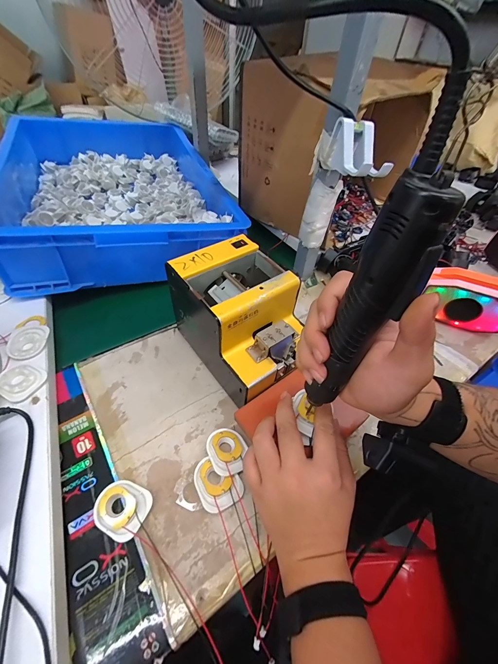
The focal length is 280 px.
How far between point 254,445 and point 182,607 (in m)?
0.156

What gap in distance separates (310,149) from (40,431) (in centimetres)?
58.2

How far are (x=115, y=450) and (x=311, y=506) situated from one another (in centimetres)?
24.1

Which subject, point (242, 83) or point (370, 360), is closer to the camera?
point (370, 360)

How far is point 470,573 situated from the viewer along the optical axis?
1.203ft

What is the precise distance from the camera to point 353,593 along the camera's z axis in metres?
0.235

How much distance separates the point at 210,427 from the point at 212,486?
0.074 meters

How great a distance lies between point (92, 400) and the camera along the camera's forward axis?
0.384 meters

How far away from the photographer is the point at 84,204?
23.89 inches

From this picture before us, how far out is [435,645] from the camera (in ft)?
1.269

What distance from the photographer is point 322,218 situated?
0.464 meters

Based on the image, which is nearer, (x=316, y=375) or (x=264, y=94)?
(x=316, y=375)

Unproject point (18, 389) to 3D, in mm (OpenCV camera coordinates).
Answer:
(-295, 74, 356)

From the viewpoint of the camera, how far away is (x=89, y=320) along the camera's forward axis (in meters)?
0.550

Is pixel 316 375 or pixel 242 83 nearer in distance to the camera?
pixel 316 375

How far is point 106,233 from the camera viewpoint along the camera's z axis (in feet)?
1.387

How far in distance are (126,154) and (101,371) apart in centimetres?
73.3

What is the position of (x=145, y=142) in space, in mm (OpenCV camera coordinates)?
(-304, -555, 815)

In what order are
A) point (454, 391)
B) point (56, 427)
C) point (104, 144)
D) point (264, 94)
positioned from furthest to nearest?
point (104, 144) → point (264, 94) → point (56, 427) → point (454, 391)

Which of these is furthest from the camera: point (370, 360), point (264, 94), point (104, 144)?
point (104, 144)

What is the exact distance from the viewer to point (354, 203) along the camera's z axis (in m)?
0.682

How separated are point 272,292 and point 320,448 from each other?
7.00 inches

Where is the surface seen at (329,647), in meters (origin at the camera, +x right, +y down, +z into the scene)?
(0.058, 0.229, 0.202)
